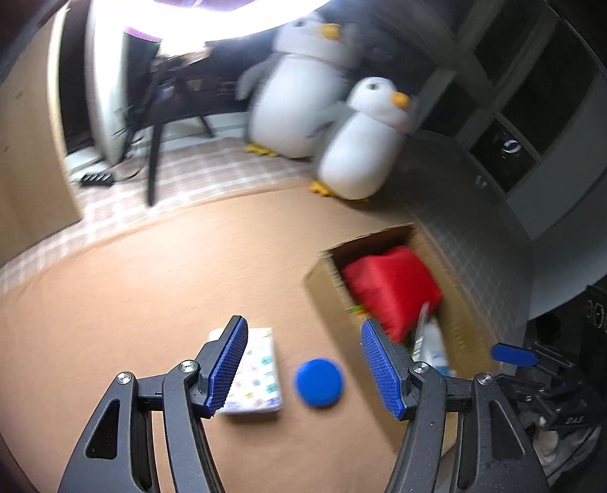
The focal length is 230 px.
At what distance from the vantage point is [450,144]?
3.411 ft

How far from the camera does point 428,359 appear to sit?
0.22 m

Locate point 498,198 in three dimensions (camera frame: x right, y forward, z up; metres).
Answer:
(1.075, 0.932, 0.335)

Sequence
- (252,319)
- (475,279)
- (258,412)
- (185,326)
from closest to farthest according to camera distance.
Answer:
(258,412) < (185,326) < (252,319) < (475,279)

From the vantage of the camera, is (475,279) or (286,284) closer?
(286,284)

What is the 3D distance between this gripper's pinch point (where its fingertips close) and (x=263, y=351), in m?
0.09

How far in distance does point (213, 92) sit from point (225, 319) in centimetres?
39.5

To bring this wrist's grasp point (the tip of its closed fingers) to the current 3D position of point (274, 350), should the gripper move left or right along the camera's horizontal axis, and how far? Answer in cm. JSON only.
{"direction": "left", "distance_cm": 3.0}

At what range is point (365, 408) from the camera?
21.8cm

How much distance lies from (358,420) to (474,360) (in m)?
0.19

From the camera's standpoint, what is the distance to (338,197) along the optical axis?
0.38 meters

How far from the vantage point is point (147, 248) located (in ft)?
0.76

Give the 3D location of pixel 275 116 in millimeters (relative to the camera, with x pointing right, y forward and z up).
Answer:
(-46, 319, 224)

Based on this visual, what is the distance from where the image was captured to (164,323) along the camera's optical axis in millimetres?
199

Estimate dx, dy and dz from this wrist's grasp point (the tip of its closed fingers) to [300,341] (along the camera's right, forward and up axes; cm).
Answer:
(-0.5, 10.9, -5.4)

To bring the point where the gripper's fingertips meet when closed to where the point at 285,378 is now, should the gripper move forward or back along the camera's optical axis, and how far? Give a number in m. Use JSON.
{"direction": "forward", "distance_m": 0.083}

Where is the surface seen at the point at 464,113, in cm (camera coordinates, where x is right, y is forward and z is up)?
(86.6, 86.4, 78.9)

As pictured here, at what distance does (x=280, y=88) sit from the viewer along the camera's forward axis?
0.943 ft

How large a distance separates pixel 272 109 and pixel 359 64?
168 millimetres

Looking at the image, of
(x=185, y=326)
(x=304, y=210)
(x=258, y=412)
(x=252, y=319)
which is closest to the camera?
(x=258, y=412)

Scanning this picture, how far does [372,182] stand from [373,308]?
19.6 centimetres

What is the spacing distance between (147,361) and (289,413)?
0.490 feet

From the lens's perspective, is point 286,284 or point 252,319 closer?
point 252,319

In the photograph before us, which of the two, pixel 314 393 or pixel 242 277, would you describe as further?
pixel 242 277

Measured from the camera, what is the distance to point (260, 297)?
0.25 metres

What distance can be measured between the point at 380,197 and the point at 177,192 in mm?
356

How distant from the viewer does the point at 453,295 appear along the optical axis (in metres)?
0.27
